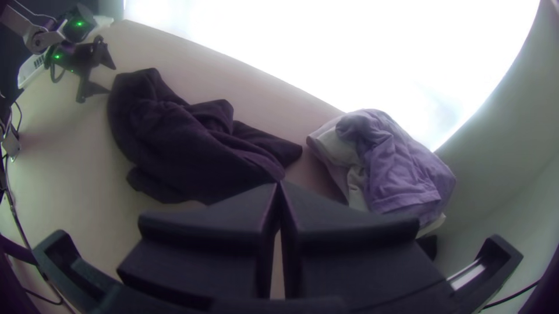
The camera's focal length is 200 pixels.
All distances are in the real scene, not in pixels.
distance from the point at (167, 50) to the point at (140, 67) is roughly 11.5 cm
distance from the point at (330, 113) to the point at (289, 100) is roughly 12.1 cm
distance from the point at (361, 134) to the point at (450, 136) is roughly 67.0 cm
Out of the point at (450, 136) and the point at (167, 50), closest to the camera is the point at (167, 50).
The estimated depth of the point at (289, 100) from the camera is 52.2 cm.
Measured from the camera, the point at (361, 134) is 32.7 cm away.
